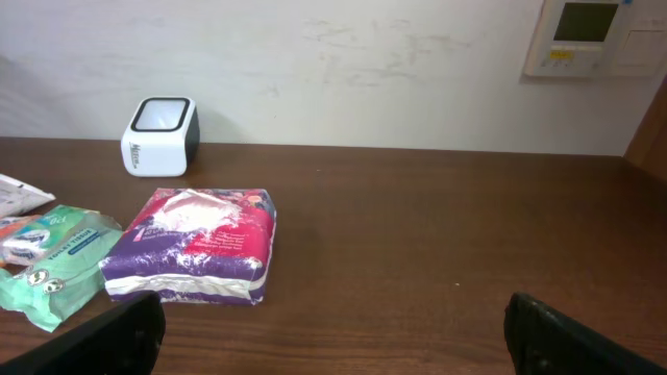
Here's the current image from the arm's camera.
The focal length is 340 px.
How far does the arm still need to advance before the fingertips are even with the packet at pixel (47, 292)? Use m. about 0.132 m
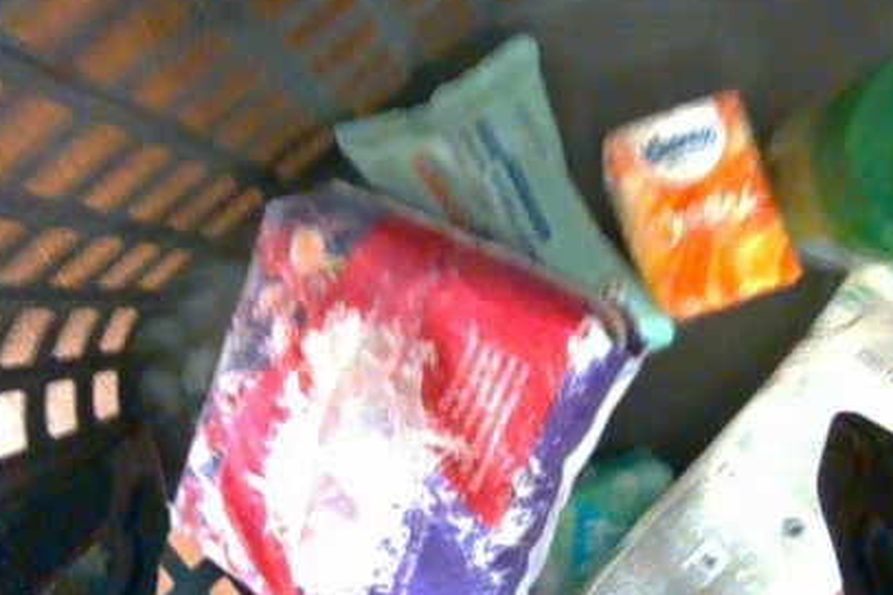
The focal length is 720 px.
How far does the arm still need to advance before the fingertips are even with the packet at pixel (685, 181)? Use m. about 0.170 m
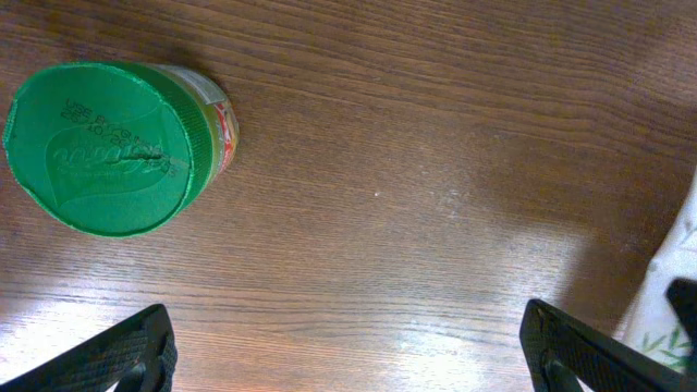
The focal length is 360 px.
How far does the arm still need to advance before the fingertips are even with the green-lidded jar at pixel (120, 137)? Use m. about 0.053 m
